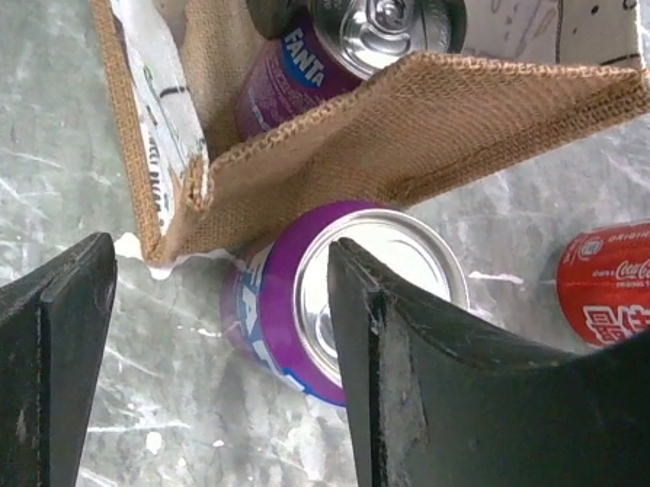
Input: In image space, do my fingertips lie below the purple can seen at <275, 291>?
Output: No
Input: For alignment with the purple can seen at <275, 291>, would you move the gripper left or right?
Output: Right
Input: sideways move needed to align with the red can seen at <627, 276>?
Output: Right: 17.2 centimeters
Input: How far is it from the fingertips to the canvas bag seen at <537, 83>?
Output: 9.0 centimeters
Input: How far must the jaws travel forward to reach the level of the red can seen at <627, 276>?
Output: 4.2 centimeters
